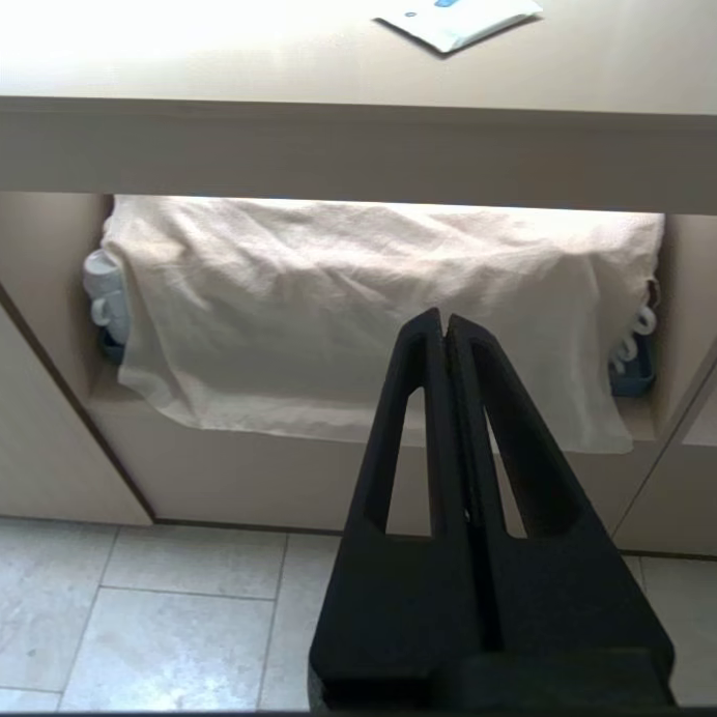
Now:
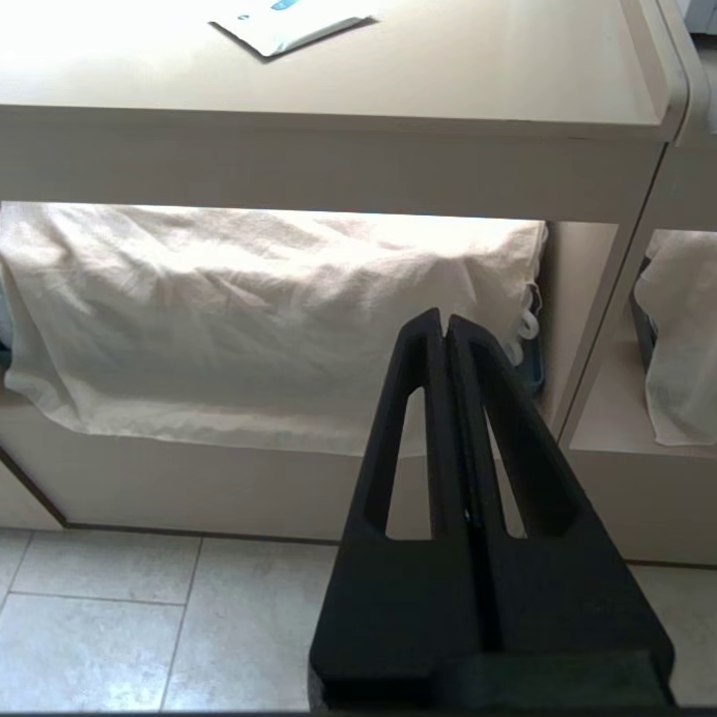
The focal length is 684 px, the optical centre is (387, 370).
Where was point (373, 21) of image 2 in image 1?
[539, 17]
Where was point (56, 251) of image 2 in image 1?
[175, 247]
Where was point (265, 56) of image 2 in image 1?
[442, 52]
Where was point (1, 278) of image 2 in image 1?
[122, 273]
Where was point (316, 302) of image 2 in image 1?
[437, 297]
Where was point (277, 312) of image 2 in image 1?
[397, 308]
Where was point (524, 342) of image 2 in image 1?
[638, 338]
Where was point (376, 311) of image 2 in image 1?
[498, 306]
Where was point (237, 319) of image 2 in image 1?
[356, 315]
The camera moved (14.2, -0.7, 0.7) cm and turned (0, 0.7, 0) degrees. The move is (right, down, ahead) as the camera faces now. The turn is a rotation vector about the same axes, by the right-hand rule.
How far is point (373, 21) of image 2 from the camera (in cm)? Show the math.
Same point in image 1: (539, 17)
Lens distortion: small
With the camera's turn undone = (539, 17) rotated by (0, -0.7, 0) degrees = (530, 18)
Shift in x = 530 − 373 = 157 px
Pixels from centre = 530 − 387 = 143 px
Depth = (focal length × move right − pixels from centre × move ahead) ÷ shift = (684 × 14.2 − 143 × 0.7) ÷ 157 = (9712.8 − 100.1) ÷ 157 = 9612.7 ÷ 157 = 61.2 cm
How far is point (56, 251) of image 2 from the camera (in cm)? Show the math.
Same point in image 1: (175, 247)
Lens distortion: small
With the camera's turn undone = (175, 247) rotated by (0, -0.7, 0) degrees = (166, 247)
Shift in x = 166 − 56 = 110 px
Pixels from centre = 166 − 387 = -221 px
Depth = (focal length × move right − pixels from centre × move ahead) ÷ shift = (684 × 14.2 − (-221) × 0.7) ÷ 110 = (9712.8 − (-154.7)) ÷ 110 = 9867.5 ÷ 110 = 89.7 cm
